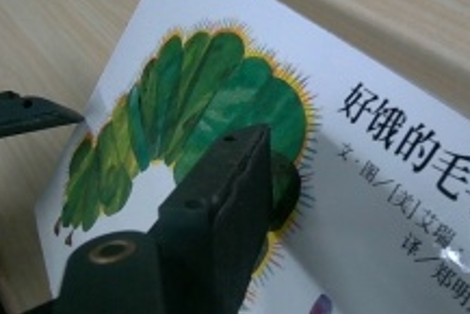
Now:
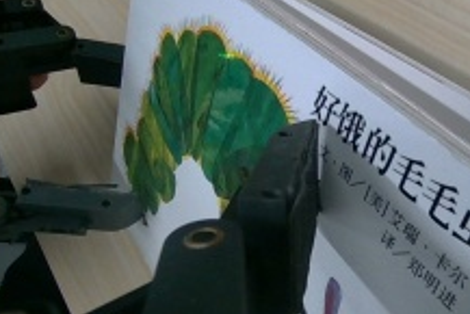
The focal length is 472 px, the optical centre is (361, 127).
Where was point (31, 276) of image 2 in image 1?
out of view
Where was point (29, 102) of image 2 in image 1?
moved
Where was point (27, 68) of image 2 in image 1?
moved
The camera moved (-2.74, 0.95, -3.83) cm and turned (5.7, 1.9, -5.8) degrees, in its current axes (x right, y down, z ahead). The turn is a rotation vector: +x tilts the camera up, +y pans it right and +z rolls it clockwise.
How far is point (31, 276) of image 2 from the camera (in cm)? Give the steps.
Same point in image 1: out of view, so can't triangulate
Depth ≈ 33.8 cm
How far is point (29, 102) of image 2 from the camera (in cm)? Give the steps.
Same point in image 1: it moved, so can't triangulate
Depth ≈ 22.0 cm
